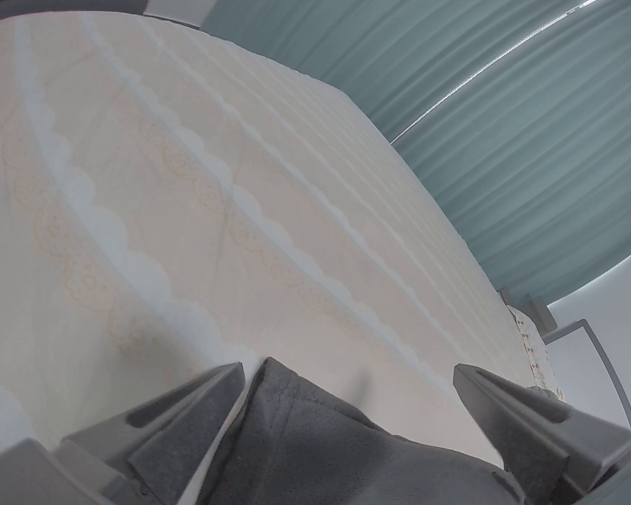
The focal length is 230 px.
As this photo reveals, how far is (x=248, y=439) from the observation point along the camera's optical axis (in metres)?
0.070

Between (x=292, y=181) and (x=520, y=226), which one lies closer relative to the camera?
(x=292, y=181)

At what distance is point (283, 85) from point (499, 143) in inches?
49.93

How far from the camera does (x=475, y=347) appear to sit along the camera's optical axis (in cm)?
30.4

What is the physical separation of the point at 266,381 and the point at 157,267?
0.223 ft

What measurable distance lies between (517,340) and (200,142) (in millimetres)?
1214

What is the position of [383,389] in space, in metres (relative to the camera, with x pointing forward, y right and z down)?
(0.136, 0.044, 0.092)

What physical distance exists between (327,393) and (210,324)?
6.6 centimetres

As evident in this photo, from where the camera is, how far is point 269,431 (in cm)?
7.5

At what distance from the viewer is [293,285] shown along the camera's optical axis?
0.138 metres

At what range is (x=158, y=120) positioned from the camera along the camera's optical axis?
0.430ft

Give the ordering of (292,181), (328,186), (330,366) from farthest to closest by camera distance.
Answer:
(328,186), (292,181), (330,366)

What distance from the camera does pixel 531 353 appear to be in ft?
2.630

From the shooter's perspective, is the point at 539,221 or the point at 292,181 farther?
the point at 539,221

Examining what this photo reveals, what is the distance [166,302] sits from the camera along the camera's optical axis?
88mm

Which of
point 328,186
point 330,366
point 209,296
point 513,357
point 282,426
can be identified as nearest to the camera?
point 282,426

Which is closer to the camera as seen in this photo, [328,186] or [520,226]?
[328,186]

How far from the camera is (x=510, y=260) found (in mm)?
1253

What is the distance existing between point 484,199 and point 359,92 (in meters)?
0.980

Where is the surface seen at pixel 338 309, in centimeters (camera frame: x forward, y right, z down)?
(15.2, 1.5, 3.8)

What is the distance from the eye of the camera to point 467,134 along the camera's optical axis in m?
1.022

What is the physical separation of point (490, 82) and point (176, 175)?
149.7cm

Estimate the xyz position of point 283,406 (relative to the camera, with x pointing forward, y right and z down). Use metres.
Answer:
(0.086, -0.015, 0.064)
